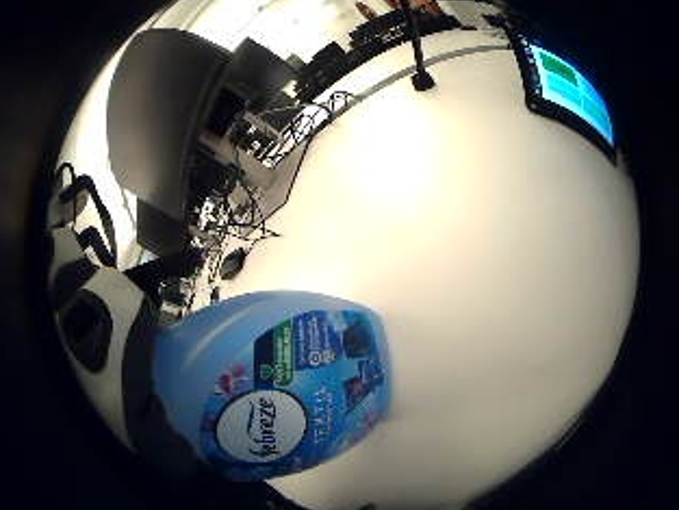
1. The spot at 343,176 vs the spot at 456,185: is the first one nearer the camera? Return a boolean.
False
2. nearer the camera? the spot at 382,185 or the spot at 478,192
spot at 478,192
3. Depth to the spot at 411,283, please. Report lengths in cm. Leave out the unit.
9.5
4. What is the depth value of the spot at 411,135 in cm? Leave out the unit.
13.2
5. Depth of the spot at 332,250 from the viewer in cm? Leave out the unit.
15.2
